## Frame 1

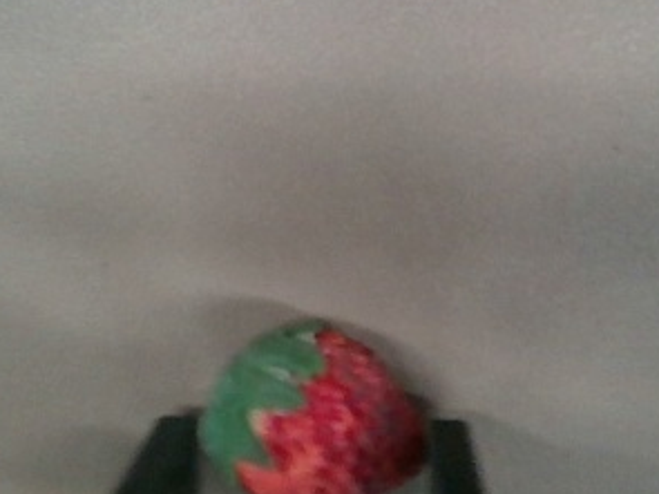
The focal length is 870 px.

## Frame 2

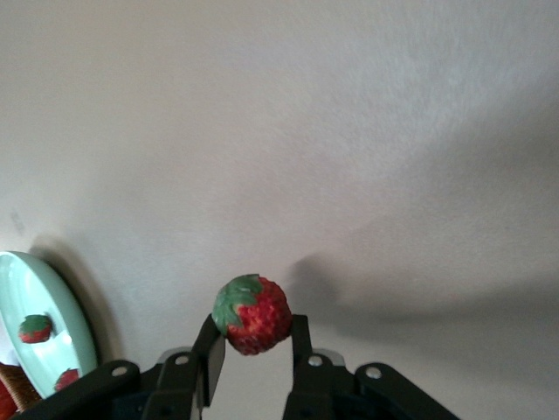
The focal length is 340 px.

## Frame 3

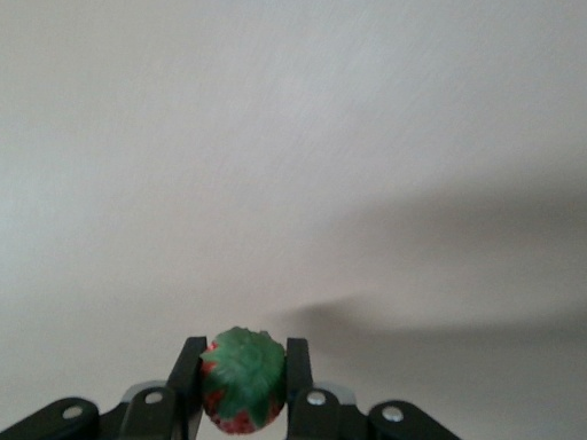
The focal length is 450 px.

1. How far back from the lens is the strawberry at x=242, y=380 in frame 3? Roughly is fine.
13 centimeters
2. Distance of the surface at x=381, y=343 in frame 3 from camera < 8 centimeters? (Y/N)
N
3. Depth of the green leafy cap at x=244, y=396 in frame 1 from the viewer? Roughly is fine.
15 centimeters
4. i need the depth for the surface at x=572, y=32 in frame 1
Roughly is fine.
14 centimeters
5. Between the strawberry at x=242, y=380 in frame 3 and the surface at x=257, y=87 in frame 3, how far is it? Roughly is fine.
12 centimeters
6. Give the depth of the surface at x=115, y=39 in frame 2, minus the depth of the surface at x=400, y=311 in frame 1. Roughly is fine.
6 centimeters
